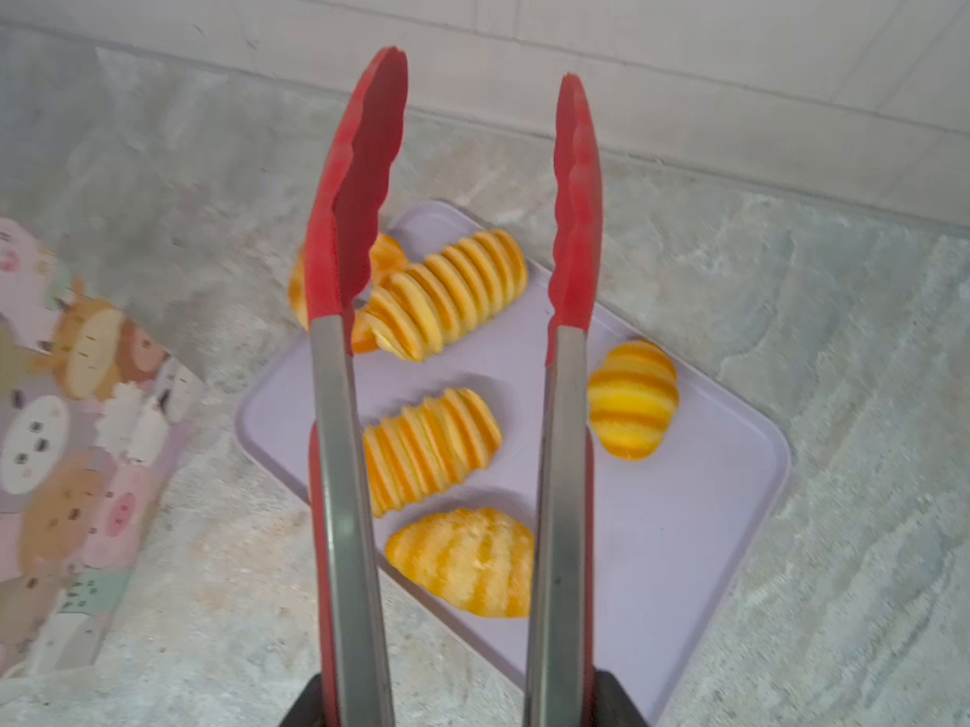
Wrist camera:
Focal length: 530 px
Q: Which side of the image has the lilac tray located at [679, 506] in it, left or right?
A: right
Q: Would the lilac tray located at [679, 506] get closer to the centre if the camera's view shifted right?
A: yes
